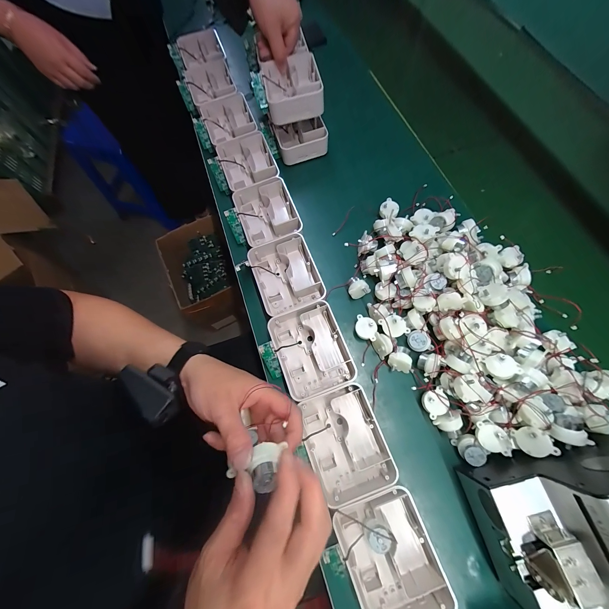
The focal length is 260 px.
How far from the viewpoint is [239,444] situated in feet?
0.72

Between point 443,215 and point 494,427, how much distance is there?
31.7cm

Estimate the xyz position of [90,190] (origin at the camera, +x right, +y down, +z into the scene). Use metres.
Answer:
(-1.134, -0.605, 1.357)

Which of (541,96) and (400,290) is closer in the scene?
(400,290)

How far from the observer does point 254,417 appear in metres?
0.28

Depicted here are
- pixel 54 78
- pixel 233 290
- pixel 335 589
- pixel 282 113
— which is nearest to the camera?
pixel 335 589

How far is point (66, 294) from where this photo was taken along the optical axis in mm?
333

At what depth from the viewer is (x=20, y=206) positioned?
1.06 metres

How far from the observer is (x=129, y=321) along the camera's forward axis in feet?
1.08

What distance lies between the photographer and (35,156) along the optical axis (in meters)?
1.28

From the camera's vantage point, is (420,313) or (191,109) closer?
(420,313)

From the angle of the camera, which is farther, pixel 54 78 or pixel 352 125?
pixel 54 78

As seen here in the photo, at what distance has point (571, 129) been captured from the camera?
1.829 ft

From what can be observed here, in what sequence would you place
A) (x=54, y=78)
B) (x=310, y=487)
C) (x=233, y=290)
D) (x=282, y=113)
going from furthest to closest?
(x=233, y=290) > (x=54, y=78) > (x=282, y=113) > (x=310, y=487)

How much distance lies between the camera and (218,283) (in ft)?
3.63

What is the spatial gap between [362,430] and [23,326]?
439mm

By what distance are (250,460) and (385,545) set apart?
216mm

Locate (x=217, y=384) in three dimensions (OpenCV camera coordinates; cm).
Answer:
(-8.8, 8.1, 25.8)

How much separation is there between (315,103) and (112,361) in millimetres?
509

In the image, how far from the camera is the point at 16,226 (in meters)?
1.02

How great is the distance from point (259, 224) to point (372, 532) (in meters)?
0.48

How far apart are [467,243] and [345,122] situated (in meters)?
0.32

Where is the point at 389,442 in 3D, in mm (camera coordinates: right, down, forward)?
(120, 195, 361)
